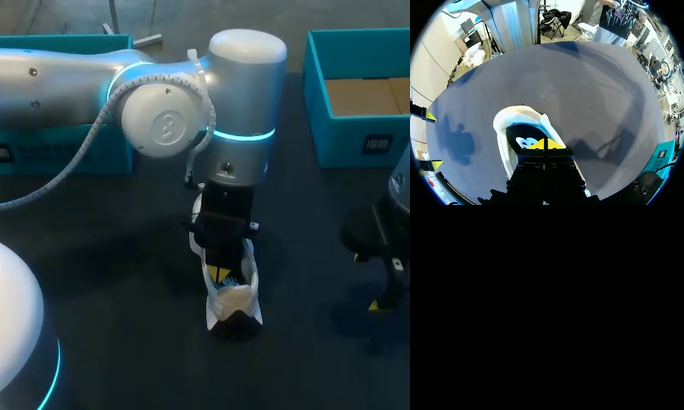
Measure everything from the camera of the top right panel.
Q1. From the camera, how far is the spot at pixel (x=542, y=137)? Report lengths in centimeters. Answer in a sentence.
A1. The spot at pixel (x=542, y=137) appears at a camera distance of 10.5 centimeters.

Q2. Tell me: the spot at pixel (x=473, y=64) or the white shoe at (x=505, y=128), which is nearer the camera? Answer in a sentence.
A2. In the comparison between the spot at pixel (x=473, y=64) and the white shoe at (x=505, y=128), the closer to the camera is the white shoe at (x=505, y=128).

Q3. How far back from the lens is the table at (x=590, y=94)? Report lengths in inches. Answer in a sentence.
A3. The range from the camera to the table at (x=590, y=94) is 8.8 inches.

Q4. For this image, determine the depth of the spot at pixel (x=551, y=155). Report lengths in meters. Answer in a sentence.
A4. The spot at pixel (x=551, y=155) lies at roughly 0.069 meters from the camera.

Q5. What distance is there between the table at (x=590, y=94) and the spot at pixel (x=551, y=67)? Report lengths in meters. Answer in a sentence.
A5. Between the table at (x=590, y=94) and the spot at pixel (x=551, y=67), the distance is 0.136 meters.

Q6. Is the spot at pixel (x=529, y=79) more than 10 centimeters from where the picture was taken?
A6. yes

